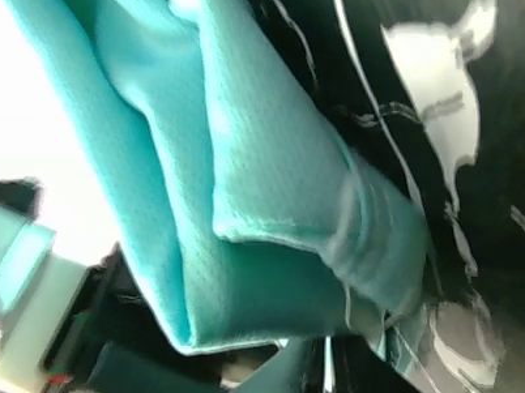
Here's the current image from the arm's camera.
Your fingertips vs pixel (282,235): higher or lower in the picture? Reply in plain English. In the picture, the fingertips appear lower than pixel (282,235).
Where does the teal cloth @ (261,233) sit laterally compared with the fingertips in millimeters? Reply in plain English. Should be 9 mm left.
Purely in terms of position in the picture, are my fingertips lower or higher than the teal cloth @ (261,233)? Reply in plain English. In the picture, the fingertips appear lower than the teal cloth @ (261,233).
